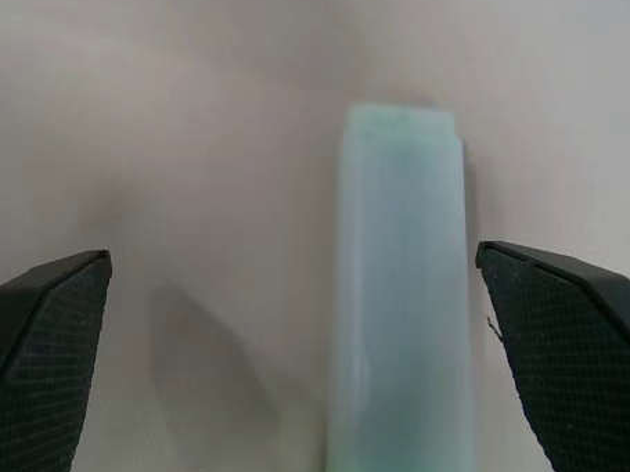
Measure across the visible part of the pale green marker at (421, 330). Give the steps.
True size ≈ 2.4 cm
Endpoints: (337, 330), (467, 330)
Size in pixels = 467 − 337 = 130 px
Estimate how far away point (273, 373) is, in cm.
10.4
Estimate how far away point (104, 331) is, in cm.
10.3
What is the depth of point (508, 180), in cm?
12.2
